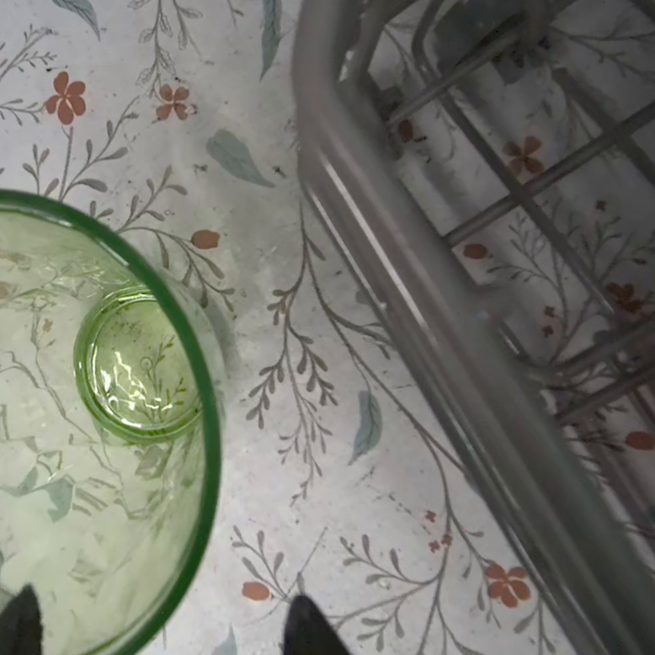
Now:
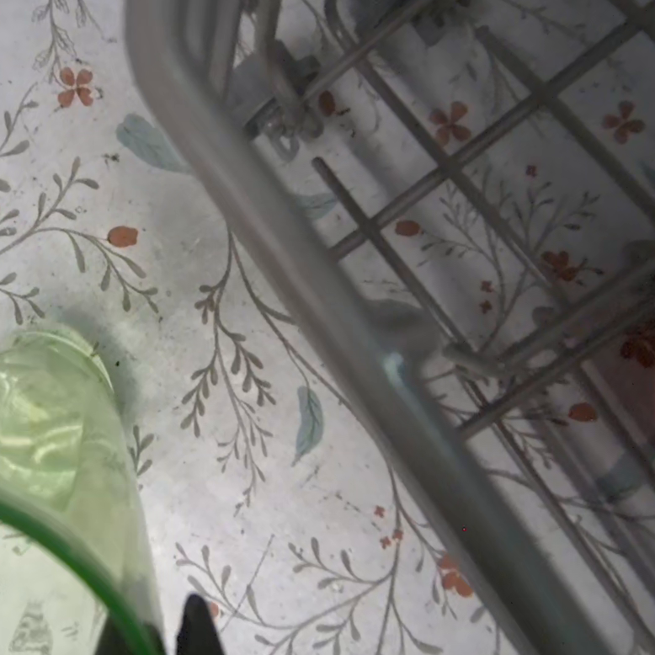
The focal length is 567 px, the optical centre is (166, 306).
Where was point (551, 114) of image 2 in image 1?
[623, 153]
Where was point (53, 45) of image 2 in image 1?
[155, 64]
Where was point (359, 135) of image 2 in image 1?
[434, 162]
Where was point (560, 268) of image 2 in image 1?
[624, 300]
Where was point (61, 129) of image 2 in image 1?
[157, 139]
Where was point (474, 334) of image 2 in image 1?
[536, 354]
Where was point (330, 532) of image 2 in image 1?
[381, 531]
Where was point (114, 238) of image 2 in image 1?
[197, 240]
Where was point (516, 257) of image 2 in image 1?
[582, 284]
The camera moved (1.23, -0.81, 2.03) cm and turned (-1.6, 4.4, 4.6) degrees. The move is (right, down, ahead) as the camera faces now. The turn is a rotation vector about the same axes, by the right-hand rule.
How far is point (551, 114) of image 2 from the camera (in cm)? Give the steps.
In image 1: (623, 153)
Lens distortion: small, but non-square pixels can throw off triangulation
Estimated depth ~ 19.0 cm
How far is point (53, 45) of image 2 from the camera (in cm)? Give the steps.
In image 1: (155, 64)
Lens distortion: small, but non-square pixels can throw off triangulation
Estimated depth ~ 20.9 cm
